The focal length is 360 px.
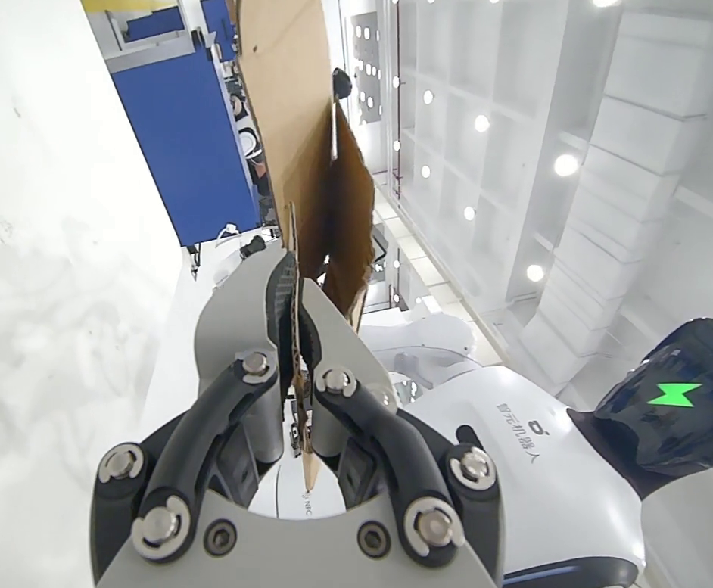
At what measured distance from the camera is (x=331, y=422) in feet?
0.283

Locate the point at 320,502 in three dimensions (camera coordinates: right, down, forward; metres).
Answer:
(-0.046, 0.270, 0.469)

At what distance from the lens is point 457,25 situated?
5.465 m

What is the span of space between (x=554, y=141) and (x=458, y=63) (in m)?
2.152

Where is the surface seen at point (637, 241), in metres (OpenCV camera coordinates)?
(2.653, -0.498, 3.742)

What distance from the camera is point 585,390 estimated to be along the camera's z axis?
4952 millimetres

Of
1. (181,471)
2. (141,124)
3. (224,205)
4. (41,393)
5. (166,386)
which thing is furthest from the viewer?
(224,205)

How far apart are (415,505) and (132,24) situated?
3284mm

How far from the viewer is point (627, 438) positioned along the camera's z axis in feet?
1.776

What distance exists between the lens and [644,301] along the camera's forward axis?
13.490 ft

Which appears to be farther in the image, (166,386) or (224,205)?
(224,205)

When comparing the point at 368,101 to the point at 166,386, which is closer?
the point at 166,386

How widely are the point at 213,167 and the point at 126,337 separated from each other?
88.1 centimetres

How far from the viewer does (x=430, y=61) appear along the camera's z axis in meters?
6.291

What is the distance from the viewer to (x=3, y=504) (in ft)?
0.701

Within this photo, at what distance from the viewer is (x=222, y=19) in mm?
2353

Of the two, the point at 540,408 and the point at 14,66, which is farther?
the point at 540,408

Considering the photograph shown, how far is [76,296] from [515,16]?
5.891 meters

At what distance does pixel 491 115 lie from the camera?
5.245 meters

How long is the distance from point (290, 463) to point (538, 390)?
0.368 m

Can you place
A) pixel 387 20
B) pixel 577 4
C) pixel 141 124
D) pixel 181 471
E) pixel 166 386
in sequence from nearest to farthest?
1. pixel 181 471
2. pixel 166 386
3. pixel 141 124
4. pixel 577 4
5. pixel 387 20

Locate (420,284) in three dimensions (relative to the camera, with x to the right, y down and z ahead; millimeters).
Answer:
(1160, -183, 6955)

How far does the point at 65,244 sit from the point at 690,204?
458.3 centimetres
